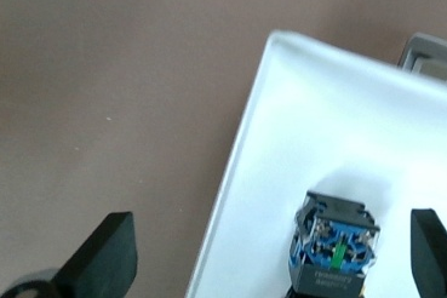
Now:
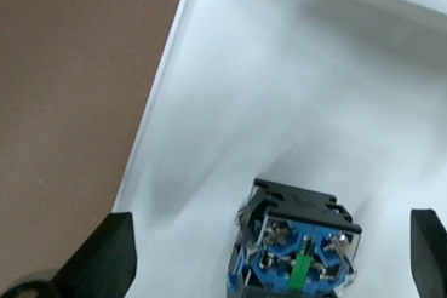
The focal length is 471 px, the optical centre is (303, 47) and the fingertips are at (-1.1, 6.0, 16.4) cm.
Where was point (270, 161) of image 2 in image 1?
[319, 179]
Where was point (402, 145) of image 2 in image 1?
[414, 169]
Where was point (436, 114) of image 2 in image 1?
[438, 148]
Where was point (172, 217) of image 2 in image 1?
[251, 216]
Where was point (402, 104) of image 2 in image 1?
[411, 142]
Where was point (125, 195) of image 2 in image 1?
[221, 202]
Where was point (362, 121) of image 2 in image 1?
[382, 153]
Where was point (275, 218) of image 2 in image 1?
[321, 220]
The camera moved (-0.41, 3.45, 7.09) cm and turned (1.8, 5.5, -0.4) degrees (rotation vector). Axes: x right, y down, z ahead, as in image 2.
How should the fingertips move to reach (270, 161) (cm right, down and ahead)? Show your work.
Match in image 1: (319, 179)
Lens distortion: small
Without the rotation = (319, 179) rotated by (-1.8, -5.5, 0.4) degrees = (273, 195)
Disparity in y = 195 − 161 = 34 px
Pixels from centre = 195 − 47 = 148 px
Depth = (focal length × move down − pixels from centre × move ahead) / disparity = (471 × 3.45 − 148 × 7.09) / 34 = (1624.95 − 1049.32) / 34 = 575.63 / 34 = 16.9 cm
Right of the camera = (x − centre x) × depth / focal length = (270 − 303) × 16.9 / 471 = -1.2 cm
Down from the camera = (y − centre y) × depth / focal length = (161 − 47) × 16.9 / 471 = 4.1 cm
From the fingertips = (right, down, depth) − fingertips = (-1.2, 4.1, 16.9) − (-1.1, 6.0, 16.4) = (-0.1, -1.9, 0.5) cm
If I closed now, would that point be between the fingertips? no
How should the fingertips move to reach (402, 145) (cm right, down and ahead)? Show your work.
Match in image 1: (414, 169)
Lens distortion: small
Without the rotation = (414, 169) rotated by (-1.8, -5.5, 0.4) degrees = (367, 183)
Disparity in y = 183 − 145 = 38 px
Pixels from centre = 183 − 47 = 136 px
Depth = (focal length × move down − pixels from centre × move ahead) / disparity = (471 × 3.45 − 136 × 7.09) / 38 = (1624.95 − 964.24) / 38 = 660.71 / 38 = 17.4 cm
Right of the camera = (x − centre x) × depth / focal length = (402 − 303) × 17.4 / 471 = 3.7 cm
Down from the camera = (y − centre y) × depth / focal length = (145 − 47) × 17.4 / 471 = 3.6 cm
From the fingertips = (right, down, depth) − fingertips = (3.7, 3.6, 17.4) − (-1.1, 6.0, 16.4) = (4.8, -2.4, 1.0) cm
If I closed now, would that point be between the fingertips? no
